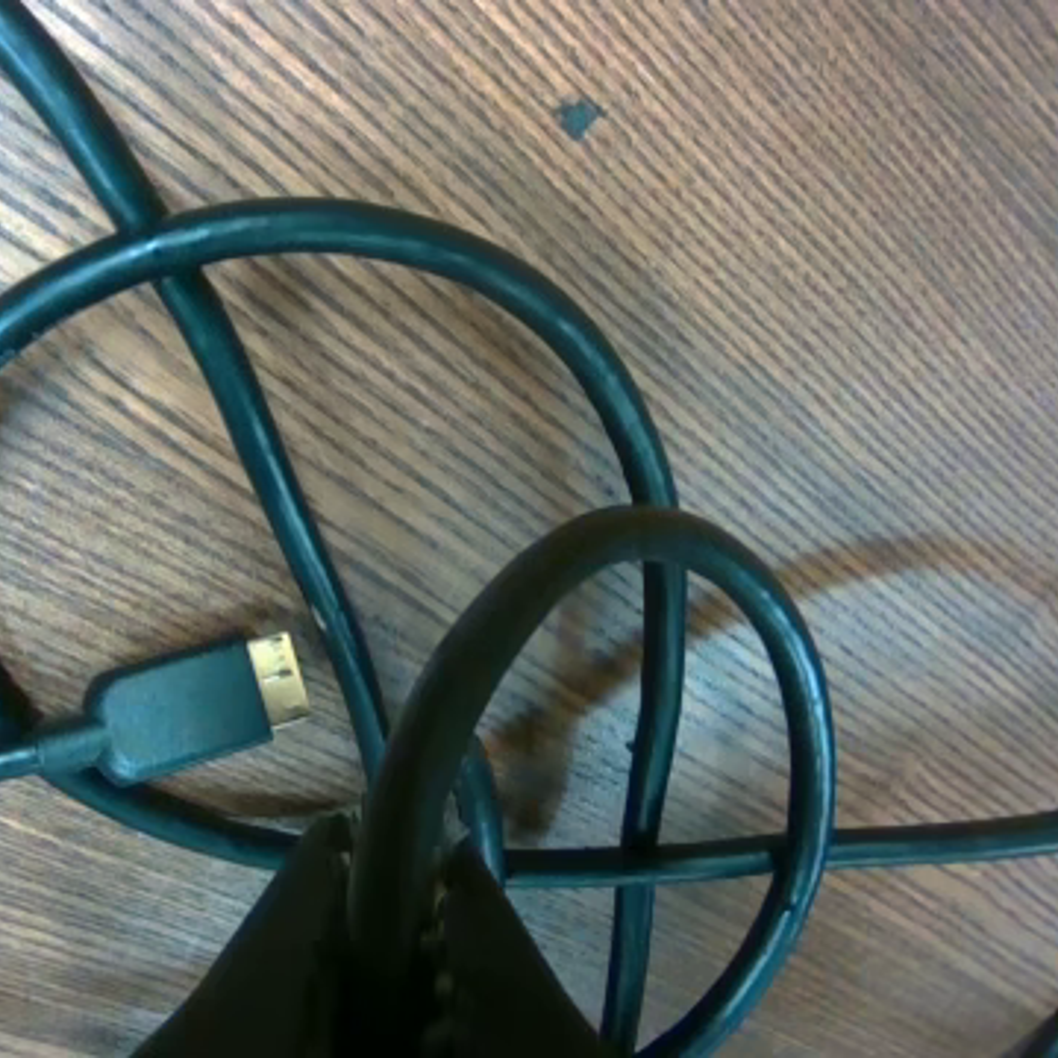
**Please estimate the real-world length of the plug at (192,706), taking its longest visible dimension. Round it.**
1 inch.

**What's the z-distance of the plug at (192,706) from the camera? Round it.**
5 inches.

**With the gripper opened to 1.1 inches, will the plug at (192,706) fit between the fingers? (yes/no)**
Yes.

